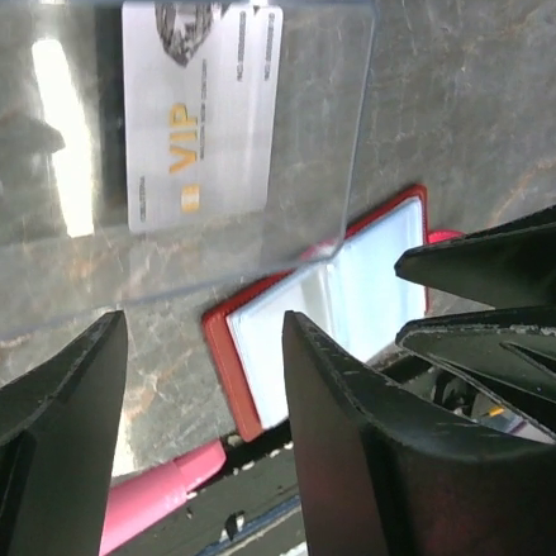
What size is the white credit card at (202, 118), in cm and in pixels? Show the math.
Actual span ~ 8.4 cm
Edges: (202, 4), (202, 219)
Apparent span = 219 - 4 = 215 px
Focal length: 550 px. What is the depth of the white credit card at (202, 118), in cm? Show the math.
Depth = focal length * actual span / apparent span = 550 * 8.4 / 215 = 21.5 cm
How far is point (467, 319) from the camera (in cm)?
19.9
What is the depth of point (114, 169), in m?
0.22
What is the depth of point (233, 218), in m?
0.27
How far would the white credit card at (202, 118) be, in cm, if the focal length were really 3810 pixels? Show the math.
Depth = focal length * actual span / apparent span = 3810 * 8.4 / 215 = 148.9 cm
